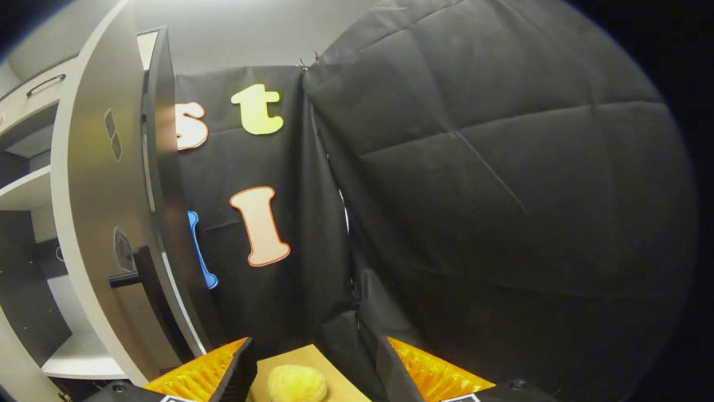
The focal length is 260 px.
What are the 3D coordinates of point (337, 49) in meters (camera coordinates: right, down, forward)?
(-0.045, -0.669, 0.831)

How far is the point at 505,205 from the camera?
1.443 ft

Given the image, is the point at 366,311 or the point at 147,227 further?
the point at 366,311

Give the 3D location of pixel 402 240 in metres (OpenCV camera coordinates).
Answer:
(0.137, 0.130, 0.754)

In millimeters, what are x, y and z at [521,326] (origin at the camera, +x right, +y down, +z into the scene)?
(381, 287, 419)

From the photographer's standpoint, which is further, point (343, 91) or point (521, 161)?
point (343, 91)

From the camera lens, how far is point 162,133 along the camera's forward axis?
33.3 cm

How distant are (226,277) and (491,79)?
938 millimetres

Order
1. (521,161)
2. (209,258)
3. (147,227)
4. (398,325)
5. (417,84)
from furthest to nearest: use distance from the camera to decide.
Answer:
(398,325) > (209,258) > (417,84) > (521,161) > (147,227)

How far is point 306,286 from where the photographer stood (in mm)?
905

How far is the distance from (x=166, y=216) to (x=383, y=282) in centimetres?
78.8

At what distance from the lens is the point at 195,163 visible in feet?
2.357

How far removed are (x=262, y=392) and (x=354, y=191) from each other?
2.630 feet

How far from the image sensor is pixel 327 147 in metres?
0.972

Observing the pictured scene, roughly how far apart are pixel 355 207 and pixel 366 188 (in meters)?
0.113

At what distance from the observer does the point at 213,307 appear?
50.4 centimetres

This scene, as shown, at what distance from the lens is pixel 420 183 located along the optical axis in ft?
2.031

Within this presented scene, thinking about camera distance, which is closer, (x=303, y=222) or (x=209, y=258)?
(x=209, y=258)

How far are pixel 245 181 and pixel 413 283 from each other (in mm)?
669

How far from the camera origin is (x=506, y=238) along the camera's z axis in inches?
17.58

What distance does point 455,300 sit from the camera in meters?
0.588

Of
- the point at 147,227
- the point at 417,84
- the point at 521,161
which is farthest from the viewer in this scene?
the point at 417,84

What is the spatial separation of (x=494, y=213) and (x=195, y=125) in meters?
0.928
